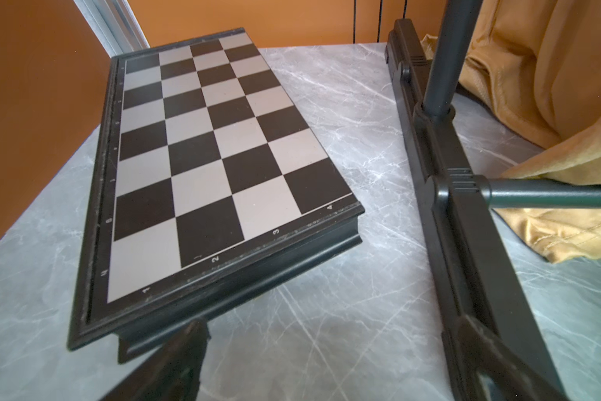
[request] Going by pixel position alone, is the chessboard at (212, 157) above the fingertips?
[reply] yes
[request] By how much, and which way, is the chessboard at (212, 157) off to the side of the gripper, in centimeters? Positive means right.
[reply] -9.1
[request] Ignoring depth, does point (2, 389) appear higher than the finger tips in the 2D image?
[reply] no
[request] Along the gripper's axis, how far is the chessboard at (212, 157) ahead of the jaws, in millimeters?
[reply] 120
